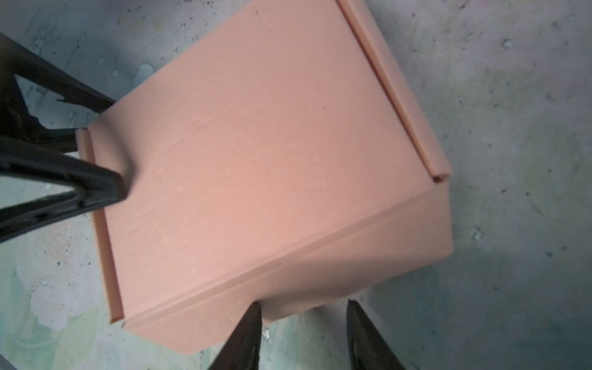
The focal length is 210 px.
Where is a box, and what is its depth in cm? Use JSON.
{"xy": [256, 143], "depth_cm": 8.7}
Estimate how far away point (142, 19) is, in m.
0.17
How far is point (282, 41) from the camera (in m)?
0.09
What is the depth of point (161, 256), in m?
0.09
